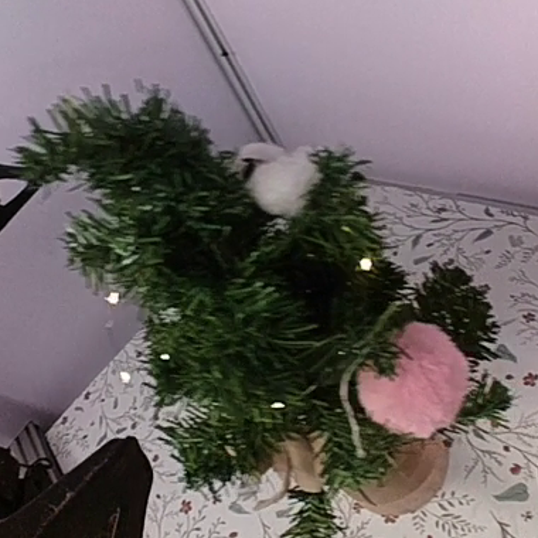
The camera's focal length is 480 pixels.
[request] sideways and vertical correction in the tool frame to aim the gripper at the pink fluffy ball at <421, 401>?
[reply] 4.1 cm to the right, 8.9 cm down
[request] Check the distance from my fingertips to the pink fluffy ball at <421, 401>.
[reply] 14.3 cm
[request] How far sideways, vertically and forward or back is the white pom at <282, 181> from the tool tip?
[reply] 2.8 cm to the left, 0.3 cm up, 16.2 cm forward
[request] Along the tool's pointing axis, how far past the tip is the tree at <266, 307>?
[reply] 11.1 cm
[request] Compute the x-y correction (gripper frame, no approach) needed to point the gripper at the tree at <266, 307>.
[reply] 3.1 cm to the left, 3.6 cm down
